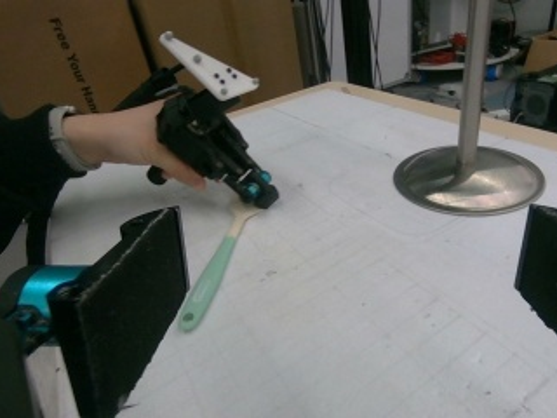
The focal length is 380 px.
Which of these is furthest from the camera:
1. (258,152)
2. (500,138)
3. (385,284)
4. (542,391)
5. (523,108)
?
(523,108)

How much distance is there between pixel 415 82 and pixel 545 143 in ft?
9.431

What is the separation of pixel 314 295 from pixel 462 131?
0.222 m

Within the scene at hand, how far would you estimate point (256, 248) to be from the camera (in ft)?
1.135

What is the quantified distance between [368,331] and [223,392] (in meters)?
0.097

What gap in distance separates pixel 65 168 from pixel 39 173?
2.4cm

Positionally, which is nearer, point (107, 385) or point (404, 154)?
point (107, 385)

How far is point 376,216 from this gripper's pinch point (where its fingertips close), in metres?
0.251

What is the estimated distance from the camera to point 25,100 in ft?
5.646

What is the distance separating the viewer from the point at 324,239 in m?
0.337

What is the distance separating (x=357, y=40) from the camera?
55.14 inches

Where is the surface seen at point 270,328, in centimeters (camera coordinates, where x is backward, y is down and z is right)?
(-26.3, 8.2, -0.5)

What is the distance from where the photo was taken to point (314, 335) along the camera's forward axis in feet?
0.823

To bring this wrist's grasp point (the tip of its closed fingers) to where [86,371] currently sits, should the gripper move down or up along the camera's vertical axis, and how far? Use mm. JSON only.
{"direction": "down", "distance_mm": 19}

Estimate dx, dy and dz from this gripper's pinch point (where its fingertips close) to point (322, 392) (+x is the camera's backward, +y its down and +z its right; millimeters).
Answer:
(-104, 99, 7)

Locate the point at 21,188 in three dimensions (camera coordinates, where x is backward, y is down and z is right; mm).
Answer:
(-401, -20, -256)

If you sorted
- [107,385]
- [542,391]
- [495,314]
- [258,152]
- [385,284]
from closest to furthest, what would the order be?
[107,385], [542,391], [495,314], [385,284], [258,152]

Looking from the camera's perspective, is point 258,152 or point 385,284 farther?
point 258,152

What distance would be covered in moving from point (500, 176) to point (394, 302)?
0.192m

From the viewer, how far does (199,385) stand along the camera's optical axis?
0.776ft

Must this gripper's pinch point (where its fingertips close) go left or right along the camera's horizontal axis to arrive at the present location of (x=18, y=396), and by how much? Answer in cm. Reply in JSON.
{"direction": "left", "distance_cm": 5.0}

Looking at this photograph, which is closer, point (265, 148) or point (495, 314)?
point (495, 314)

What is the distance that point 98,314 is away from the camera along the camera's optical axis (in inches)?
2.49

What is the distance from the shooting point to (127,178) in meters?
0.535

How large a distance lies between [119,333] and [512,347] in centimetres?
22.8

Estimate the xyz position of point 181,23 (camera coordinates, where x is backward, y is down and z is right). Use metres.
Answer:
(-1.734, -0.834, -0.429)

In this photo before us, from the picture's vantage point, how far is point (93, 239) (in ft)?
1.356
